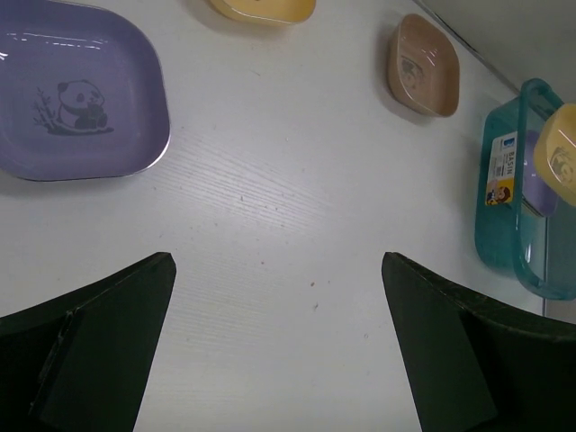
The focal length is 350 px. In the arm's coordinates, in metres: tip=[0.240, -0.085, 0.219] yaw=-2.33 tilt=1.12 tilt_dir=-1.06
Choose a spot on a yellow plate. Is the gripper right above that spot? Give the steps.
Yellow plate: pixel (273, 13)
Spot straight below the gripper: (168, 267)
Gap right in the image ≈ 0.102 m
Gap up in the image ≈ 0.292 m
Image right, in the arm's axes = (cos(yaw), sin(yaw)) = (cos(-2.33), sin(-2.33)) = (-0.688, -0.725)
Image up, in the arm's axes = (-sin(yaw), cos(yaw)) = (0.725, -0.688)
Move = gap right · image right + gap up · image up = 0.102 · (-0.688, -0.725) + 0.292 · (0.725, -0.688) = (0.142, -0.275) m
New position = tip + move = (0.240, -0.085) + (0.142, -0.275) = (0.382, -0.360) m
Length of the move = √(0.142² + (-0.275)²) = 0.309 m
Lined up (within 0.02 m)? 0.309 ≥ 0.02, so no
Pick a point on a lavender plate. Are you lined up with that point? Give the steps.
Lavender plate: pixel (85, 107)
Spot straight below the gripper: (168, 267)
Gap right in the image ≈ -0.077 m
Gap up in the image ≈ 0.136 m
Image right, in the arm's axes = (cos(yaw), sin(yaw)) = (cos(-2.33), sin(-2.33)) = (-0.688, -0.725)
Image up, in the arm's axes = (-sin(yaw), cos(yaw)) = (0.725, -0.688)
Move = gap right · image right + gap up · image up = -0.077 · (-0.688, -0.725) + 0.136 · (0.725, -0.688) = (0.152, -0.038) m
New position = tip + move = (0.240, -0.085) + (0.152, -0.038) = (0.392, -0.123) m
Length of the move = √(0.152² + (-0.038)²) = 0.157 m
Lined up (within 0.02 m)? 0.157 ≥ 0.02, so no
